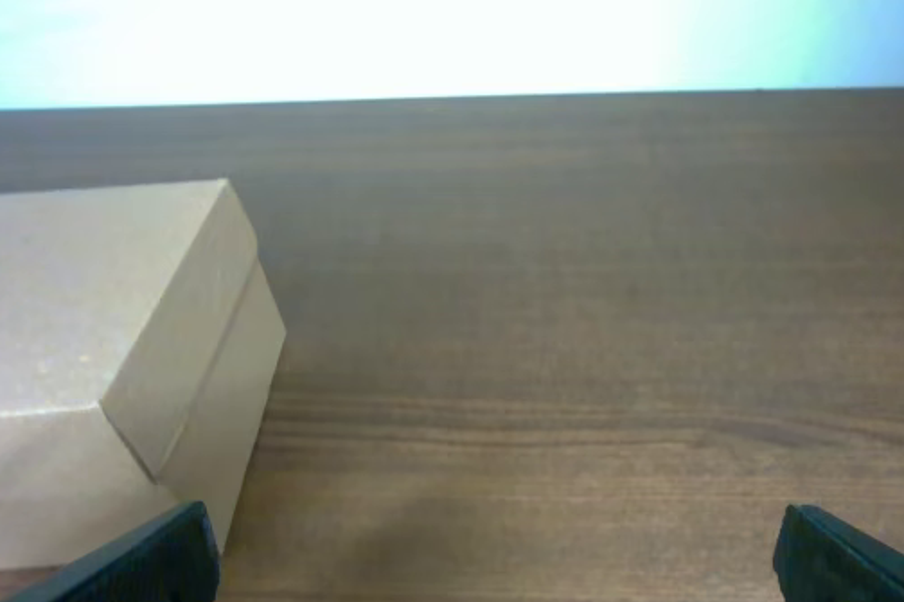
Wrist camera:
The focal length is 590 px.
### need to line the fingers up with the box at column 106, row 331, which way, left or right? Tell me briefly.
To center on the box at column 106, row 331, the arm must translate left.

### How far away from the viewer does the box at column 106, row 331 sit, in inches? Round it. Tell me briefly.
The box at column 106, row 331 is at a depth of 8 in.

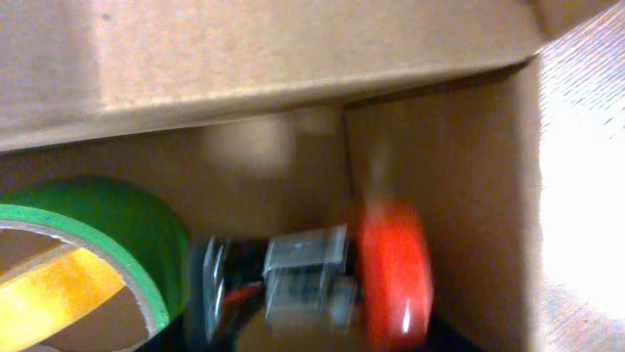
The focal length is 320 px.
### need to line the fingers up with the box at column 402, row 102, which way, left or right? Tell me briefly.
To center on the box at column 402, row 102, the arm must translate right.

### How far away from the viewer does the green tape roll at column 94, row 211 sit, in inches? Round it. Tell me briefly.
The green tape roll at column 94, row 211 is at a depth of 4 in.

